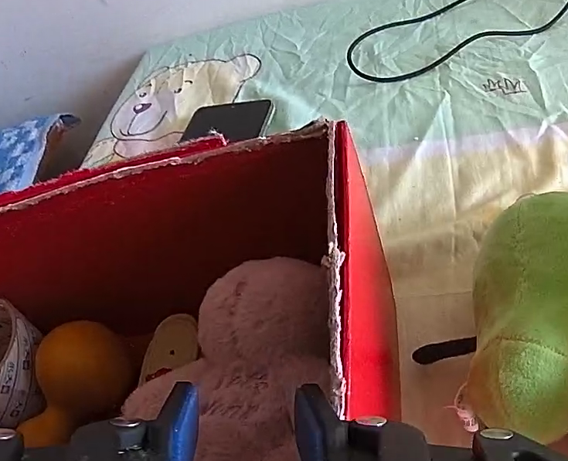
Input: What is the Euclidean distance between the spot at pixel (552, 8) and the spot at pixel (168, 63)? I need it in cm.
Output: Straight line: 39.3 centimetres.
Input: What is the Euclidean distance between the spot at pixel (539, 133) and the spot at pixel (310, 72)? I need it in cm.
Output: Straight line: 21.3 centimetres.
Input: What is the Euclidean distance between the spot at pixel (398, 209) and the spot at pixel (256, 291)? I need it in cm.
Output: Straight line: 16.9 centimetres.
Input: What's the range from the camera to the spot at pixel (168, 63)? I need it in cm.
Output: Roughly 59.6 centimetres.
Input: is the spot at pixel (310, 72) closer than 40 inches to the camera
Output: yes
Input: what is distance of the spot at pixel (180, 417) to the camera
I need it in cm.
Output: Its depth is about 10.8 centimetres.
